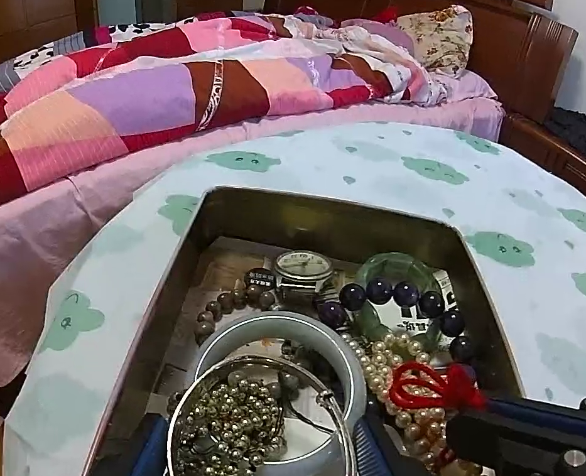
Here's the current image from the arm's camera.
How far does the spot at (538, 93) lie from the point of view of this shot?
1.270 meters
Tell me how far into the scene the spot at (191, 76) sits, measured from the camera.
0.787 meters
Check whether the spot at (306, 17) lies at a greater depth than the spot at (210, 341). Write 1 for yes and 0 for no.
1
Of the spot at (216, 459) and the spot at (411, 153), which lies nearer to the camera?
the spot at (216, 459)
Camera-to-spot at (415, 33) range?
1.473 meters
